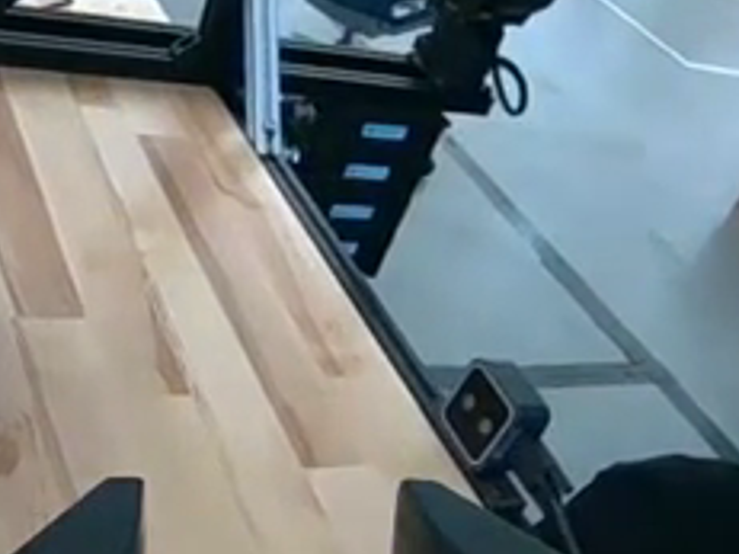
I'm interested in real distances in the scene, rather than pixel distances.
the spot at x=539, y=302 → the spot at x=27, y=465 length - 2220mm.
the spot at x=391, y=94 depth value - 977mm.
direct distance the spot at x=187, y=504–the spot at x=692, y=177 - 3351mm.
Euclidean the spot at x=391, y=94–the spot at x=350, y=302 - 339mm.
